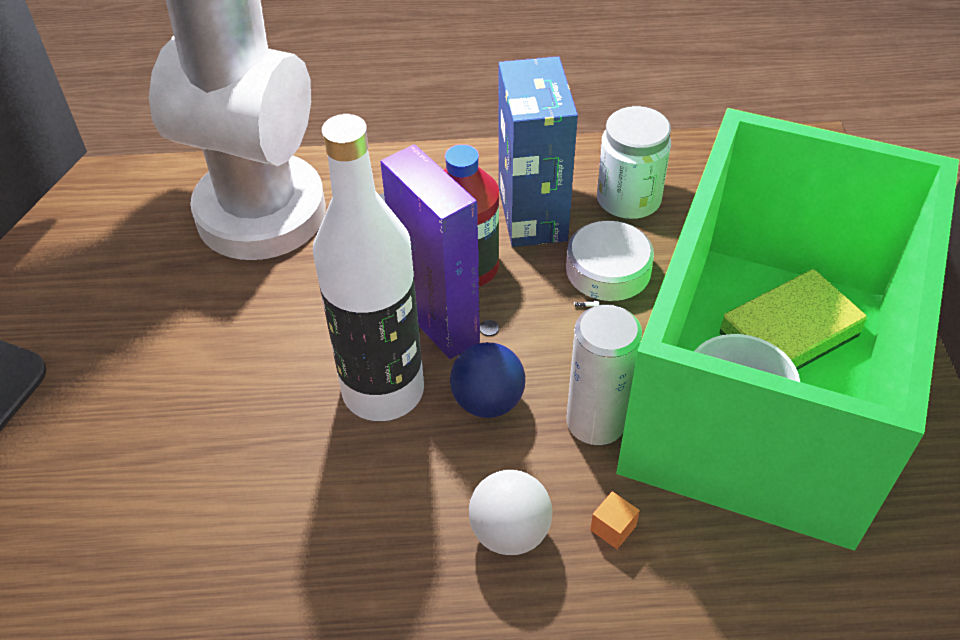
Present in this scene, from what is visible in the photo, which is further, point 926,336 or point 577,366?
point 577,366

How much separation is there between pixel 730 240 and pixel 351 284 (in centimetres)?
42.9

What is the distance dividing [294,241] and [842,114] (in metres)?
1.600

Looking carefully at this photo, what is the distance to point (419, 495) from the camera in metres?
0.839

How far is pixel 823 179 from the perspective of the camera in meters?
0.899

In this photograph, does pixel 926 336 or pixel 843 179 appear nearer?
pixel 926 336

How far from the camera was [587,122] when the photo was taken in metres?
2.201

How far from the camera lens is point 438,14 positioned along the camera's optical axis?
2.482 metres

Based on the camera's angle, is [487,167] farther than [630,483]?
Yes

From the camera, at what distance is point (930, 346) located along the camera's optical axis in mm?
719

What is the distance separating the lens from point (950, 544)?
0.803 metres

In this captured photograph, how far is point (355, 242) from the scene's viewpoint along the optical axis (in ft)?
2.400

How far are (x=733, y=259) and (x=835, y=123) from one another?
0.267 meters

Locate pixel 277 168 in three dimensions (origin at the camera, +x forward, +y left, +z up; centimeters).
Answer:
(98.1, 20.1, 15.0)

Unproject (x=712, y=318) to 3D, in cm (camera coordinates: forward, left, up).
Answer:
(95.6, -22.4, 0.1)

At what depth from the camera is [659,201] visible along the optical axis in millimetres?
1045

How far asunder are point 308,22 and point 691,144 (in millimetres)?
1592
